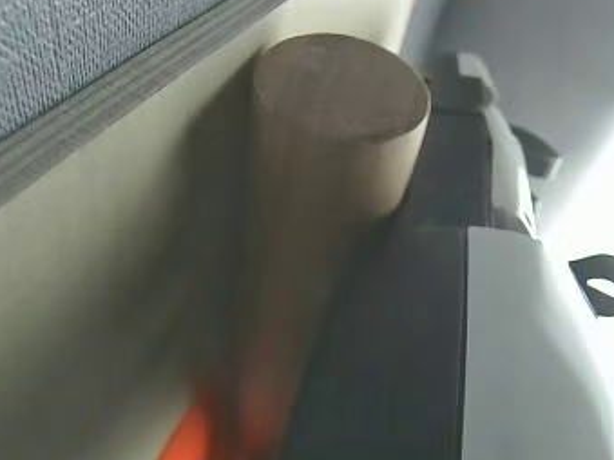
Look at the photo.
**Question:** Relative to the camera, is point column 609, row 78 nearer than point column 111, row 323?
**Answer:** Nope.

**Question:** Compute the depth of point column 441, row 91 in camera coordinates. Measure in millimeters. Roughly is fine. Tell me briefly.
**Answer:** Approximately 114 mm.

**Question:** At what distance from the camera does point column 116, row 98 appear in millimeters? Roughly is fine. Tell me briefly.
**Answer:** Approximately 71 mm.

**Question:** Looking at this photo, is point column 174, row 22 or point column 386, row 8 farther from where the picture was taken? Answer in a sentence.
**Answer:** Point column 386, row 8 lies farther out.

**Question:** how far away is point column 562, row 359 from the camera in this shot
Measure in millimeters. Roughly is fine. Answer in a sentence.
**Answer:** The depth is 62 mm.

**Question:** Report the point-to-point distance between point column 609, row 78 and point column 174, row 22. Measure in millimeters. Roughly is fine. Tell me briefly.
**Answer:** About 253 mm.

